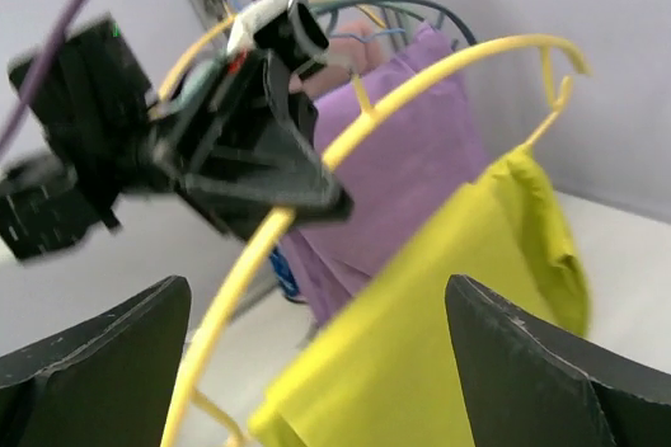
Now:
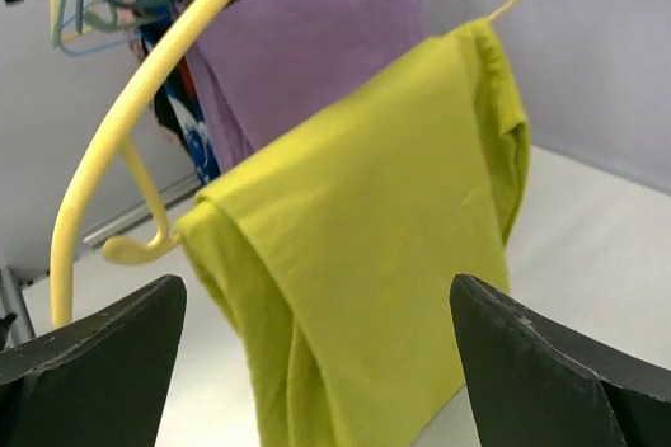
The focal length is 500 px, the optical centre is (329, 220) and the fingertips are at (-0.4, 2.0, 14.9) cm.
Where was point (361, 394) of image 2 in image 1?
out of view
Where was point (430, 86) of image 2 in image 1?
[469, 240]
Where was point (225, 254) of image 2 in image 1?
out of view
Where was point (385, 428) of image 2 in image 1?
out of view
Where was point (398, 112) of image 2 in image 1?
[440, 272]
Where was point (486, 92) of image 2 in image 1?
[533, 219]
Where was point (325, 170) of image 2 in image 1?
[368, 356]
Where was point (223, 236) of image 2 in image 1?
[283, 433]
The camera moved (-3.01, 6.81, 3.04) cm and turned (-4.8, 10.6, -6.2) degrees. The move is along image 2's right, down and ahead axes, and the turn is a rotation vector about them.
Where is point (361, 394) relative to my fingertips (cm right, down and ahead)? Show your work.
Same point in image 1: out of view, so can't triangulate
Depth ~ 27.9 cm
Right of the camera = (x - centre x) * depth / focal length = (361 - 329) * 27.9 / 500 = 1.8 cm
Down from the camera = (y - centre y) * depth / focal length = (394 - 220) * 27.9 / 500 = 9.7 cm
Offset = (right, down, depth) - fingertips = (1.8, 9.7, 27.9) - (-0.4, 2.0, 14.9) = (2.2, 7.7, 13.0) cm
Would the fingertips close on that exact spot? no
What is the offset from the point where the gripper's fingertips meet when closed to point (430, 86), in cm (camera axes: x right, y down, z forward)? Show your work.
Same point in image 1: (469, 240)
Lens distortion: small
Without the rotation = (469, 240) rotated by (4.8, -10.6, 6.2) degrees = (373, 208)
Parallax in y = 208 - 86 = 122 px
Pixels from centre = 208 - 220 = -12 px
Depth = (focal length * move down - pixels from centre * move ahead) / parallax = (500 * 6.81 - (-12) * 3.04) / 122 = (3405 - (-36.48)) / 122 = 3441.48 / 122 = 28.2 cm
Right of the camera = (x - centre x) * depth / focal length = (430 - 329) * 28.2 / 500 = 5.7 cm
Down from the camera = (y - centre y) * depth / focal length = (86 - 220) * 28.2 / 500 = -7.6 cm
Offset = (right, down, depth) - fingertips = (5.7, -7.6, 28.2) - (-0.4, 2.0, 14.9) = (6.1, -9.6, 13.3) cm
Would the fingertips close on that exact spot? no
